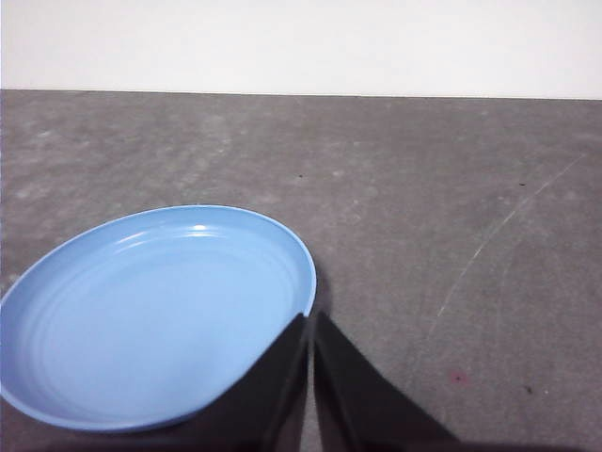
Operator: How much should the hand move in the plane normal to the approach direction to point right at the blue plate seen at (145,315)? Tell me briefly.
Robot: Go 11.2 cm to the left and 9.1 cm down.
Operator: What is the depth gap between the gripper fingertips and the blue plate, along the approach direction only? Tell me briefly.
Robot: About 14.4 cm.
